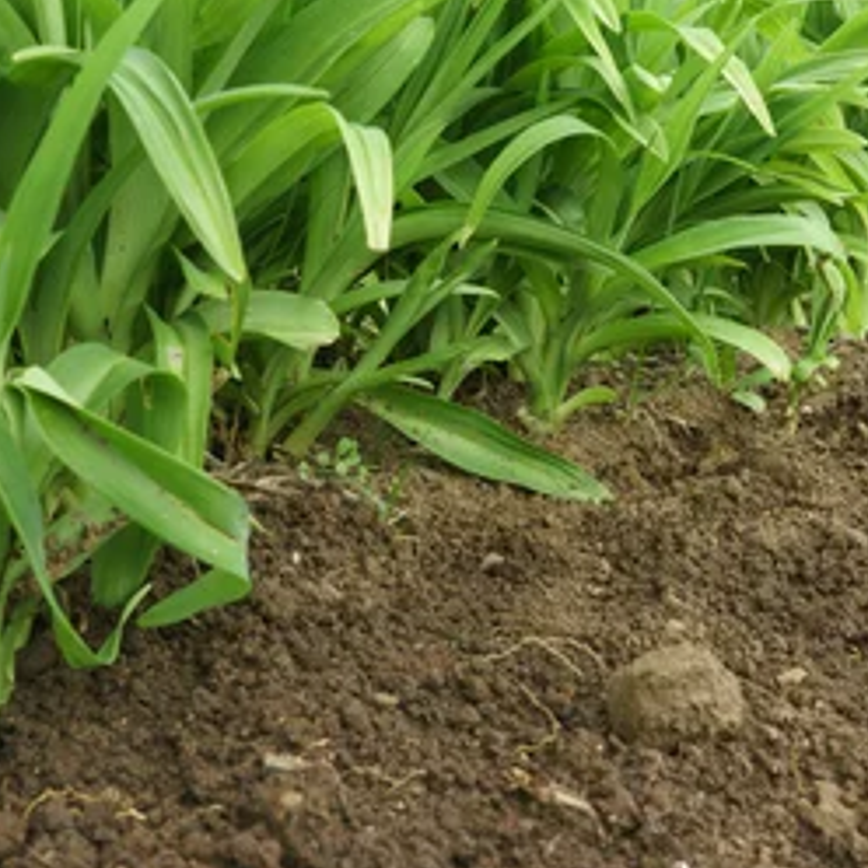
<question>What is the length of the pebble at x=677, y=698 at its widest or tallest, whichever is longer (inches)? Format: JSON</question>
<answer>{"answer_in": 2.0}</answer>
